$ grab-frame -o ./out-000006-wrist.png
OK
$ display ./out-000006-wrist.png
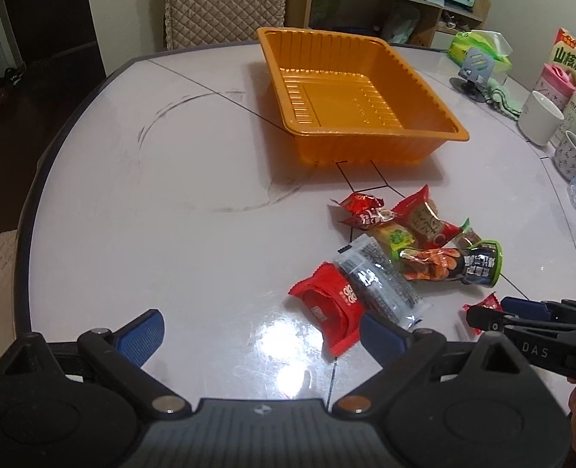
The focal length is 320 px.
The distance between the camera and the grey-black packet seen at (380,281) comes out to 24 cm.
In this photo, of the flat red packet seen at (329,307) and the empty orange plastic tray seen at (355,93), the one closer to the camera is the flat red packet.
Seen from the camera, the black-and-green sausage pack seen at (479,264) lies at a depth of 26 cm.
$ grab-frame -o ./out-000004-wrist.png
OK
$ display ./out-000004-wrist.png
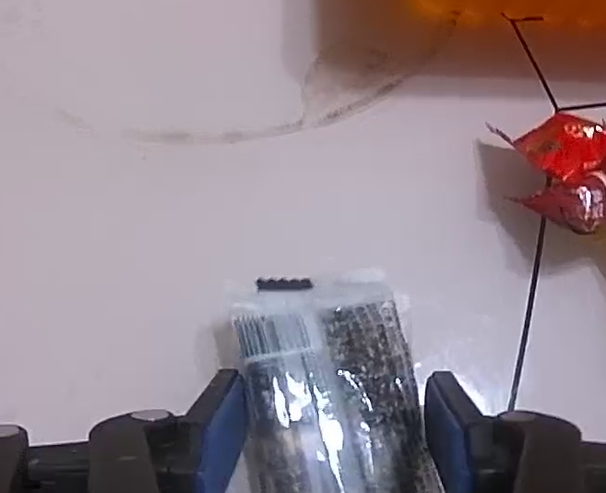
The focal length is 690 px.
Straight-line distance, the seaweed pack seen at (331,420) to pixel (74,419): 7 cm.
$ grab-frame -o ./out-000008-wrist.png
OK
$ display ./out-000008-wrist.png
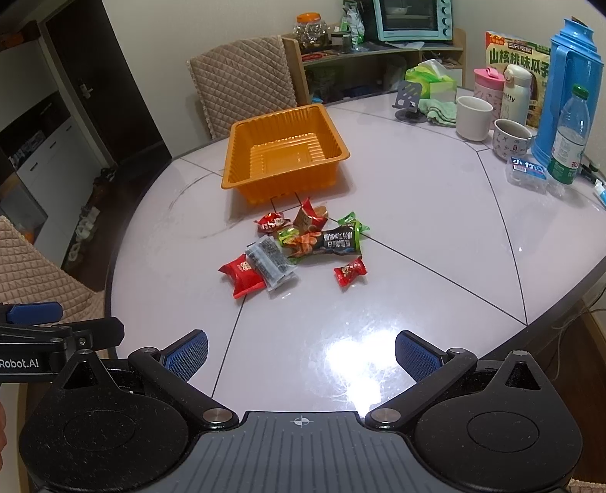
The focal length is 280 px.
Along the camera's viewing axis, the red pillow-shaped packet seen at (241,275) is 38 cm out.
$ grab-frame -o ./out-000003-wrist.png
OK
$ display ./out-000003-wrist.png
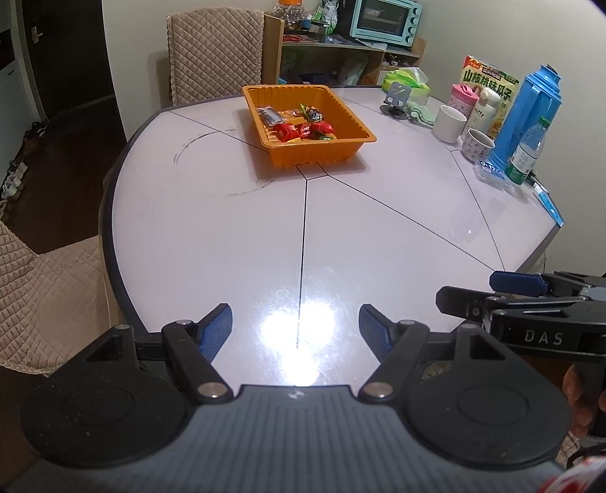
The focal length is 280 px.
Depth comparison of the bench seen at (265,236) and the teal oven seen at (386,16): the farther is the teal oven.
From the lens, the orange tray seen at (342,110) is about 57 cm away.
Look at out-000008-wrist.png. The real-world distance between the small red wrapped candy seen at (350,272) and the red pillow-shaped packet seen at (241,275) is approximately 14 cm.
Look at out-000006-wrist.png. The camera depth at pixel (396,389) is 7 cm.
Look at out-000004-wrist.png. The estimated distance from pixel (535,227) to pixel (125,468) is 16 cm.
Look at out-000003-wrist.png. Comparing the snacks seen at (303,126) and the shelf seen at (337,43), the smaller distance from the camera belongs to the snacks.
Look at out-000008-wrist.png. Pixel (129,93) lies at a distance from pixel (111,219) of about 139 cm.
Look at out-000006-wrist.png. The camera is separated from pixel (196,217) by 29 cm.
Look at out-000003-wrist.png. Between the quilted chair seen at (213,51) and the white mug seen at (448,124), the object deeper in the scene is the quilted chair.
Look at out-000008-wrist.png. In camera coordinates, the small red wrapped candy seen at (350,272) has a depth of 36 cm.
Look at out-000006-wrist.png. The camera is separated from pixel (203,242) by 27 cm.
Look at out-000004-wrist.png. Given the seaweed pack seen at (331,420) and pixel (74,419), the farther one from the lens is pixel (74,419).
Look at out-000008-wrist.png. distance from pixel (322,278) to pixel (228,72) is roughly 114 cm
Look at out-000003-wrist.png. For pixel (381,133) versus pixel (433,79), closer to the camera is pixel (381,133).
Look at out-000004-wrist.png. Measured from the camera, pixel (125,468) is 9 cm away.
